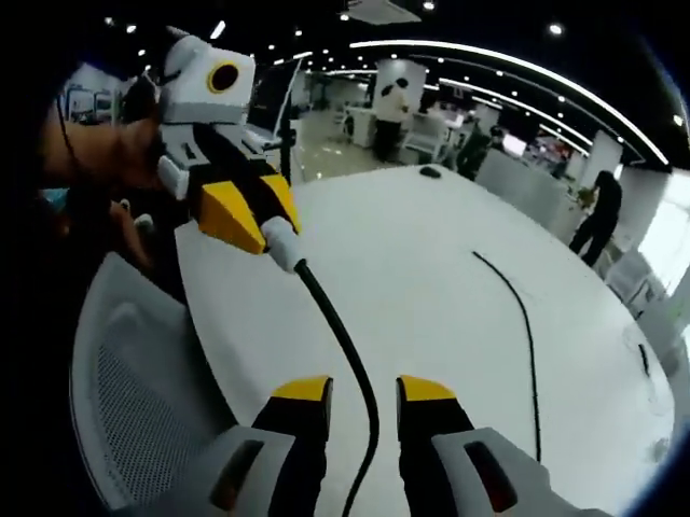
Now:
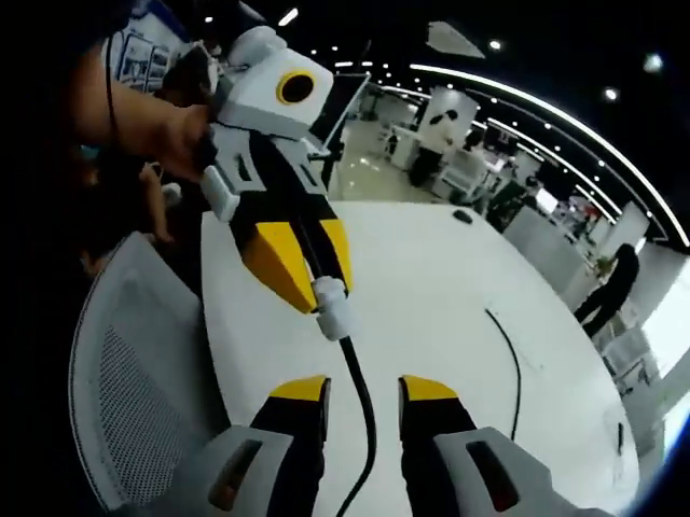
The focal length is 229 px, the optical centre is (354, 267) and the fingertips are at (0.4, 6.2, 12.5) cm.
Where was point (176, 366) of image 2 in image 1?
[173, 374]
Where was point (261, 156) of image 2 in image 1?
[204, 140]
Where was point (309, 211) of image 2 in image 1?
[251, 172]
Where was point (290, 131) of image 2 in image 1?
[227, 117]
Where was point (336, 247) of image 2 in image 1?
[278, 194]
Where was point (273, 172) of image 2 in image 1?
[215, 149]
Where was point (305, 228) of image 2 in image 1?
[248, 185]
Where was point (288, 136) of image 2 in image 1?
[226, 121]
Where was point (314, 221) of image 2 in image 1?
[255, 178]
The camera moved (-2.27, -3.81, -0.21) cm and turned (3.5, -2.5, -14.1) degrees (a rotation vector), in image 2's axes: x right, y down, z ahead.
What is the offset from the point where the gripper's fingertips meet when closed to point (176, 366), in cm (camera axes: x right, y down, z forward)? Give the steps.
Match in image 1: (173, 374)
Lens distortion: too large to triangulate
Estimated depth ≈ 20.2 cm
Right of the camera ≈ -22.6 cm
Down from the camera ≈ 12.6 cm
From the fingertips = (right, down, depth) - fingertips = (-22.6, 12.6, 20.2) - (0.4, 6.2, 12.5) = (-23.0, 6.4, 7.7) cm
Between the fingers? no
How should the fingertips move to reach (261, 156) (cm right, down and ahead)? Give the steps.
Match in image 1: (204, 140)
Lens distortion: too large to triangulate
Estimated depth ≈ 13.1 cm
Right of the camera ≈ -6.3 cm
Down from the camera ≈ -7.4 cm
From the fingertips = (right, down, depth) - fingertips = (-6.3, -7.4, 13.1) - (0.4, 6.2, 12.5) = (-6.7, -13.6, 0.6) cm
Between the fingers? no
